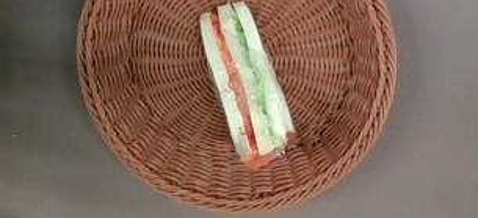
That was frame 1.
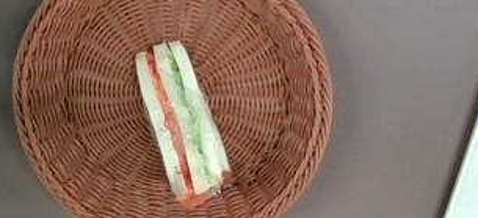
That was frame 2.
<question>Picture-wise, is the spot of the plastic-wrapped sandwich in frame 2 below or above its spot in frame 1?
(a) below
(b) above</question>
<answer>a</answer>
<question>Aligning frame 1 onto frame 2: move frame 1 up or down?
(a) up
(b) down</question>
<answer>b</answer>
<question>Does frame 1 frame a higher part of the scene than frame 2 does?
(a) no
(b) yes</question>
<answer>a</answer>
